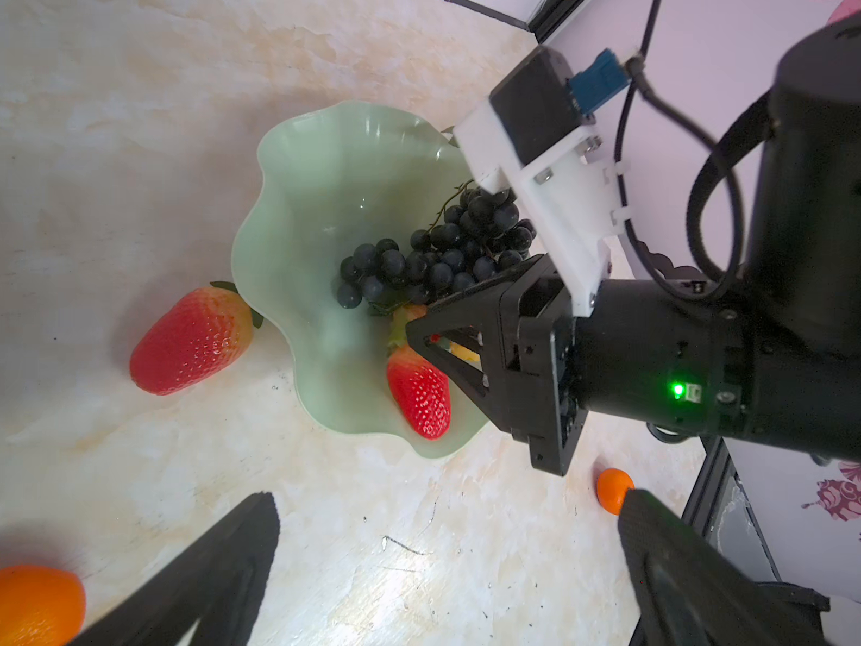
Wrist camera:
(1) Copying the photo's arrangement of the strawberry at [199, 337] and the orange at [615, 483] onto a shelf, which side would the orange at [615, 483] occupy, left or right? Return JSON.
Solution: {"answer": "right"}
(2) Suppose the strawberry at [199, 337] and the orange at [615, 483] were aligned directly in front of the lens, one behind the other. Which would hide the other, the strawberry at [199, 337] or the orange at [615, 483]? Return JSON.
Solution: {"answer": "the strawberry"}
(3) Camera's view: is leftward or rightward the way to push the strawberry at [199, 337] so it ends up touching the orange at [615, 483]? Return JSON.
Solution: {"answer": "rightward"}
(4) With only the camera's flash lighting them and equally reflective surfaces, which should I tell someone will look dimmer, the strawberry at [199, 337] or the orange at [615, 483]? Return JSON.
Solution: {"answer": "the orange"}
